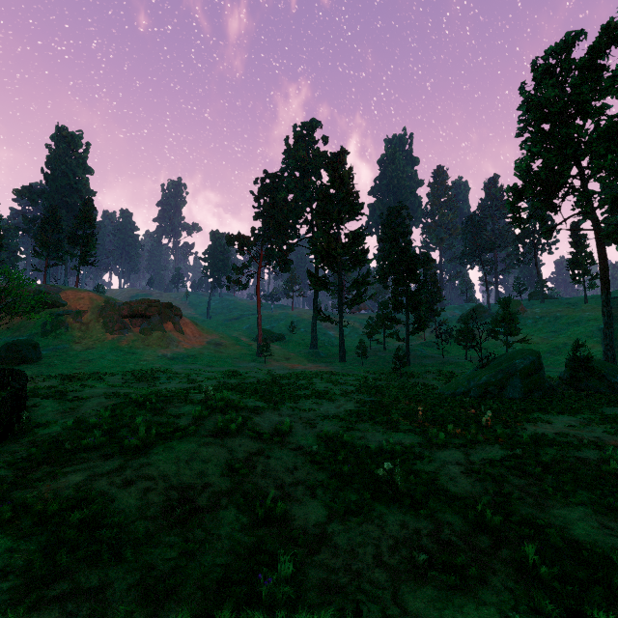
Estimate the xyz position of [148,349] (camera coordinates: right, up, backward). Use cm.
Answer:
(-2293, -571, -4406)

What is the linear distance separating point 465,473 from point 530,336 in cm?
5391

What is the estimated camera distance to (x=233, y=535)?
5.49m

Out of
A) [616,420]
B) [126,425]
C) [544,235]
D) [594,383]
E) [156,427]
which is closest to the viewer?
[156,427]

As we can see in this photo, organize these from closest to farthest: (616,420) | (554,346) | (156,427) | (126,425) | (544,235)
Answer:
(156,427) < (126,425) < (616,420) < (544,235) < (554,346)

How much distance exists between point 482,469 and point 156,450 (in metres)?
8.61

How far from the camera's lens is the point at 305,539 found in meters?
5.59

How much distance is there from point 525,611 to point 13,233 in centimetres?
11155

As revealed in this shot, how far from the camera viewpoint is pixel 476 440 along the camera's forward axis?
11.3 m

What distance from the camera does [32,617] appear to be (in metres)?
3.58

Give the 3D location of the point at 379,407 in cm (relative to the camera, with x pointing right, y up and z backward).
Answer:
(404, -572, -1784)

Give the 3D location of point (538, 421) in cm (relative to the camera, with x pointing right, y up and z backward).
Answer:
(1025, -503, -1380)

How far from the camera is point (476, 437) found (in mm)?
11375

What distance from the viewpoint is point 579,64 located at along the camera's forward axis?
814 inches

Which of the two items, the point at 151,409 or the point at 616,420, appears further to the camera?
the point at 616,420

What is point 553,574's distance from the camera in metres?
4.54

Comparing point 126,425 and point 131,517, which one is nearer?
point 131,517

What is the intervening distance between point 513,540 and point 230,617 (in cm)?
501

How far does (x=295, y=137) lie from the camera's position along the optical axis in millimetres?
56562

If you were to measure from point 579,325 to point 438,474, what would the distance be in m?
57.7

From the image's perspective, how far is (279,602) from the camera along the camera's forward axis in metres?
4.14

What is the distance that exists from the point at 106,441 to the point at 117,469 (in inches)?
76.4

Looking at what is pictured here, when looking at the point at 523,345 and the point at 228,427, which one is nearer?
the point at 228,427
